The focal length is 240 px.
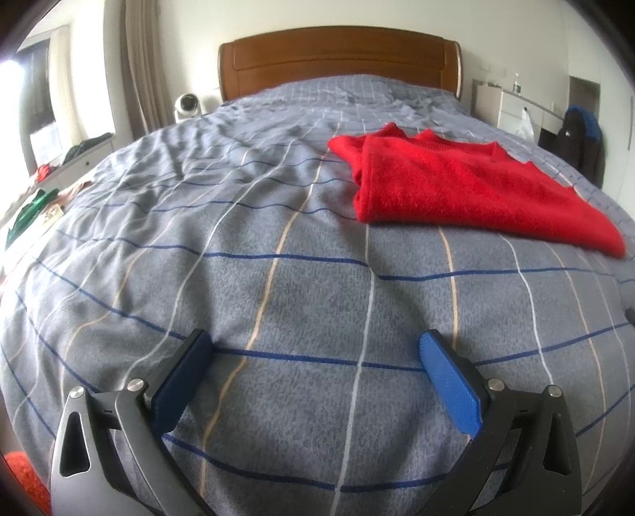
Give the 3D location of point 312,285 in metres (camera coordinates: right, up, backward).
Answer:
(-0.001, -0.009, -0.107)

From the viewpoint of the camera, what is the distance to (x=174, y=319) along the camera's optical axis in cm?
9.7

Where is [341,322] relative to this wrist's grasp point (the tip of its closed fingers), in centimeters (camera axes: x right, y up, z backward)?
(1.0, 1.2, 3.8)

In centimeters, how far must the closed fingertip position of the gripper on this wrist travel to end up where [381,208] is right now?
8.0

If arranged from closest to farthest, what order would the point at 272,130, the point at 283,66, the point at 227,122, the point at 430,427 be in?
the point at 430,427
the point at 272,130
the point at 227,122
the point at 283,66

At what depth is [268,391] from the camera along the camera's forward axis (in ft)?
0.244

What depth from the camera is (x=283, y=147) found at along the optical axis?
0.903 ft

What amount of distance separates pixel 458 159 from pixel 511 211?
71 mm

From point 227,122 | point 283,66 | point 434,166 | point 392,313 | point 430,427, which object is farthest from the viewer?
point 283,66

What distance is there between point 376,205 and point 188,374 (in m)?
0.131

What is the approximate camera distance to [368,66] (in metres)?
1.210

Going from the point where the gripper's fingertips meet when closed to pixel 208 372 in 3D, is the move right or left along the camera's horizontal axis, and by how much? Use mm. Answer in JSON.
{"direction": "left", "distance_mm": 41}

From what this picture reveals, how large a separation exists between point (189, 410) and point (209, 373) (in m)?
0.017

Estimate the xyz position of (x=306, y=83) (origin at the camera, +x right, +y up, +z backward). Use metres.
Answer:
(-0.055, 1.049, -1.152)

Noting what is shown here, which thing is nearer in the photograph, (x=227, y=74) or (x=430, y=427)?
(x=430, y=427)

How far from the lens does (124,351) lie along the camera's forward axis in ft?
0.274

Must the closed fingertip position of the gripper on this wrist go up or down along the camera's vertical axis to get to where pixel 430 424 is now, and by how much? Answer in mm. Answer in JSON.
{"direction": "down", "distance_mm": 18}

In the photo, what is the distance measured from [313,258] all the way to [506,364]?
0.102 metres

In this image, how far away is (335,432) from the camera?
0.209ft

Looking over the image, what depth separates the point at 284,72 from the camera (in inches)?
51.76

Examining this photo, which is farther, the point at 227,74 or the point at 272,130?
the point at 227,74

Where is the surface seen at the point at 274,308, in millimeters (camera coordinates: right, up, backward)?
(-17, -19, -100)

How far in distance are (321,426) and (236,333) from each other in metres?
0.049

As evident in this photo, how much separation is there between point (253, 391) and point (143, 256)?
11.9cm

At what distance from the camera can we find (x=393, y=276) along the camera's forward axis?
0.360 feet

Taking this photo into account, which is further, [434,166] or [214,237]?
[434,166]

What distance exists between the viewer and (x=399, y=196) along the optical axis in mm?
141
